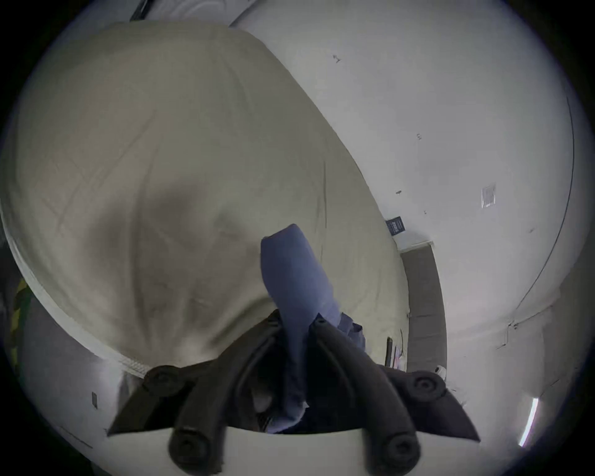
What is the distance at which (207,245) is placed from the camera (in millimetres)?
196

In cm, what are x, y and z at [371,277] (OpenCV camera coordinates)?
(27.6, 14.7, 61.5)

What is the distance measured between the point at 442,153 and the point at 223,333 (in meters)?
1.388

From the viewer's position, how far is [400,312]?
90.1 centimetres

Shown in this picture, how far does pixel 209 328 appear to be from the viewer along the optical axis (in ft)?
0.555

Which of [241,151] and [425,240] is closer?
[241,151]

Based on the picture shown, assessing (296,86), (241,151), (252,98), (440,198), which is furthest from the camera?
(440,198)

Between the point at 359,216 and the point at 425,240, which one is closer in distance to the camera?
the point at 359,216

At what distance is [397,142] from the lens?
34.58 inches

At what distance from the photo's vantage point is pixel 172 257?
0.520 ft

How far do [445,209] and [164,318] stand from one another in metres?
1.650

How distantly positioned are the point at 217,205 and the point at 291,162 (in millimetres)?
236

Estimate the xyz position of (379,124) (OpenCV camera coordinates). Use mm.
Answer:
(491, -686, 839)

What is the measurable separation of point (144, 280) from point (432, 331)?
54.19 inches

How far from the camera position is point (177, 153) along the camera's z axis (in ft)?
0.588

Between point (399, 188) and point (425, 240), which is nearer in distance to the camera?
point (399, 188)

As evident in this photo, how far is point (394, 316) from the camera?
0.791 metres

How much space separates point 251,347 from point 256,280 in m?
0.177

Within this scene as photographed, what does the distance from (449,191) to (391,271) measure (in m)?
0.801

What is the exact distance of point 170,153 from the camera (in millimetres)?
171

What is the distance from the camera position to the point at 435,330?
32.20 inches

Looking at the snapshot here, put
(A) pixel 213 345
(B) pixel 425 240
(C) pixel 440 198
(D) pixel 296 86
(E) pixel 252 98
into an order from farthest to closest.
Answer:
(B) pixel 425 240 → (C) pixel 440 198 → (D) pixel 296 86 → (E) pixel 252 98 → (A) pixel 213 345

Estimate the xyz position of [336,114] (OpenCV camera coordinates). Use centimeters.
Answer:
(23.2, -74.8, 86.8)
